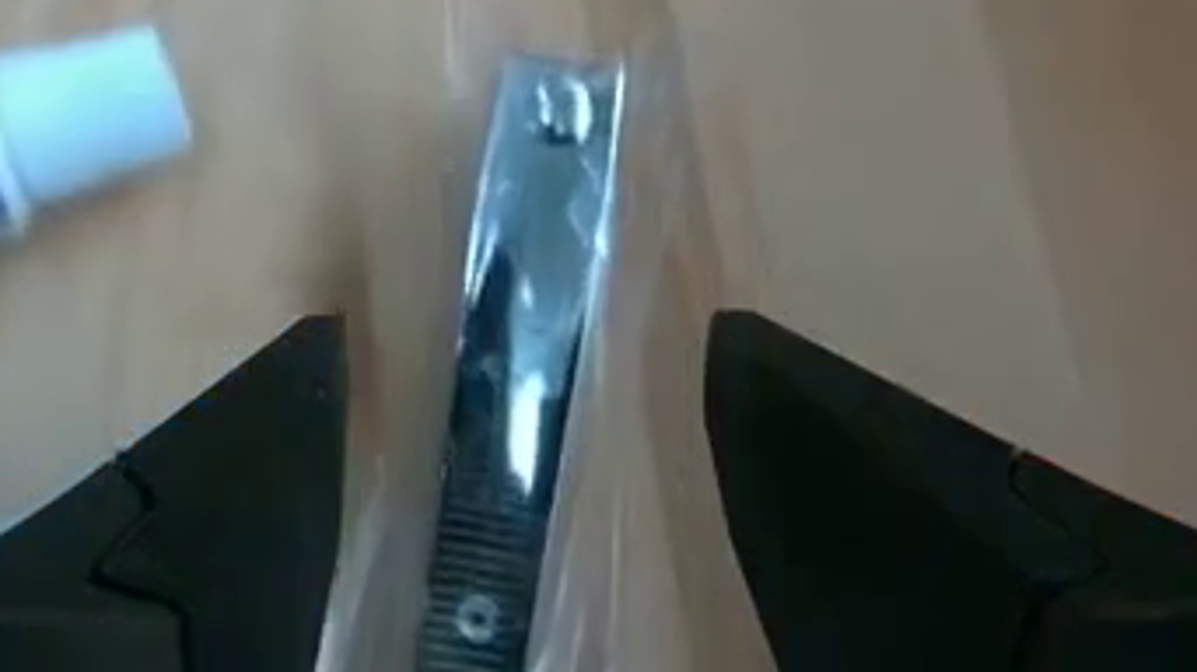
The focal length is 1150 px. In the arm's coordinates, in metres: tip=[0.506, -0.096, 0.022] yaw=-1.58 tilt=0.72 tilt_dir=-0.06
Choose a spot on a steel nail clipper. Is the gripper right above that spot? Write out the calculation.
Steel nail clipper: at (502, 418)
Going straight down, the gripper lands at: (534, 413)
Error right in the image ≈ -0.003 m
Error up in the image ≈ 0.000 m
Image right, in the arm's axes = (cos(yaw), sin(yaw)) = (cos(-1.58), sin(-1.58)) = (-0.009, -1.000)
Image up, in the arm's axes = (-sin(yaw), cos(yaw)) = (1.000, -0.009)
Move = error right × image right + error up × image up = -0.003 × (-0.009, -1.000) + 0.000 × (1.000, -0.009) = (0.000, 0.003) m
Goal = tip + move = (0.506, -0.096) + (0.000, 0.003) = (0.506, -0.093) m
Distance to move = √(0.000² + 0.003²) = 0.003 m
Lined up (within 0.02 m)? 0.003 < 0.02, so yes
